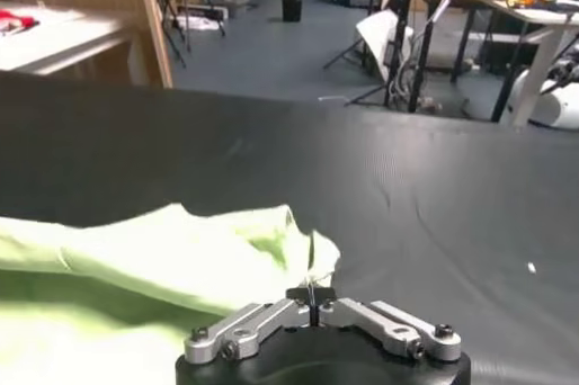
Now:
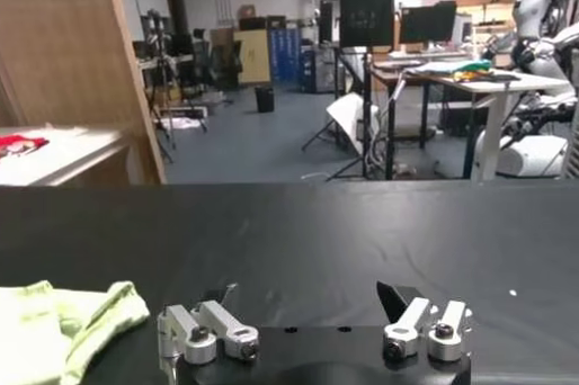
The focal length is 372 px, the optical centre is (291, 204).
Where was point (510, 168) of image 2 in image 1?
[545, 117]
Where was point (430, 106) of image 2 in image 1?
[472, 36]
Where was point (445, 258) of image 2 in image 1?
[459, 214]
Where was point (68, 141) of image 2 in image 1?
[60, 25]
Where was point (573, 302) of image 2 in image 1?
out of view
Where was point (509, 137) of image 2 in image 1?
[553, 82]
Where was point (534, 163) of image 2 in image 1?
[572, 115]
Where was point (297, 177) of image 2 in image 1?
[314, 98]
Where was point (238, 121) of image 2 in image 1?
[260, 28]
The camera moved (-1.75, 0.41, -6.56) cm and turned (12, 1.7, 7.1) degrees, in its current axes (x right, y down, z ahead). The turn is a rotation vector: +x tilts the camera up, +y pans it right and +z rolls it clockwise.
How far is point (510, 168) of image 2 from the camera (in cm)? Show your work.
Same point in image 1: (545, 117)
Lens distortion: small
With the camera's turn undone = (545, 117) rotated by (-12, -1.7, -7.1) degrees = (514, 169)
Shift in x = 514 - 510 = 4 px, too small to triangulate
Estimated depth ≈ 246.5 cm
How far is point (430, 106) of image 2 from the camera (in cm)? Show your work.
Same point in image 1: (472, 36)
Lens distortion: small
With the camera's turn undone = (472, 36) rotated by (-12, -1.7, -7.1) degrees = (431, 106)
Shift in x = 431 - 430 = 1 px, too small to triangulate
Estimated depth ≈ 387.2 cm
